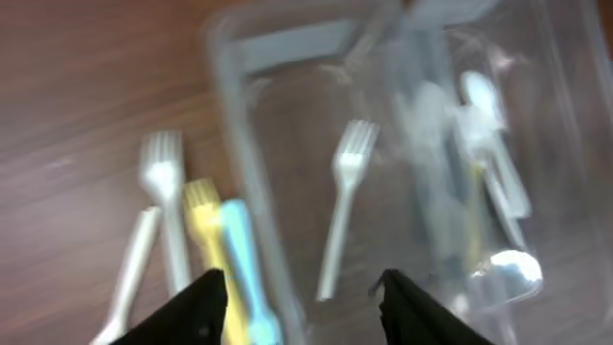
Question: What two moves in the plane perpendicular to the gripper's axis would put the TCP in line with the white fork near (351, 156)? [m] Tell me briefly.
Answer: The gripper should go 0.044 m right and 0.047 m down.

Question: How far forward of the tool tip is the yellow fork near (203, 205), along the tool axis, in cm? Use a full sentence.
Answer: Along the tool axis, the yellow fork near (203, 205) sits beyond the tool tip by 16.8 cm.

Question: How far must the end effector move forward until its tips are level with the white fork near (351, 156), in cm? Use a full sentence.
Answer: Projected onto the approach axis, the distance from the fingertips to the white fork near (351, 156) comes to 20.9 cm.

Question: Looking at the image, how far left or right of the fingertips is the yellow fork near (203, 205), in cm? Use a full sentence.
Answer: To line the gripper up with the yellow fork near (203, 205), it needs to move 9.3 cm left.

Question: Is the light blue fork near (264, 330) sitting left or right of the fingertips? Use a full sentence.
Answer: To grasp the light blue fork near (264, 330), the jaws have to slide left.

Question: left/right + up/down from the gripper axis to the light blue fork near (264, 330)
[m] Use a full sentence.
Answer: It's 0.037 m left and 0.178 m down in the gripper's frame.

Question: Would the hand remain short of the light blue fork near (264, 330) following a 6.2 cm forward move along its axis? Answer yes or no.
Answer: yes

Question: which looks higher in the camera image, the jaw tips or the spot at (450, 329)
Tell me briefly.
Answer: The jaw tips are higher in the camera image.

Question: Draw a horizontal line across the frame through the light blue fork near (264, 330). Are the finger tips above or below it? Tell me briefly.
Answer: The finger tips appear above the light blue fork near (264, 330) in the frame.

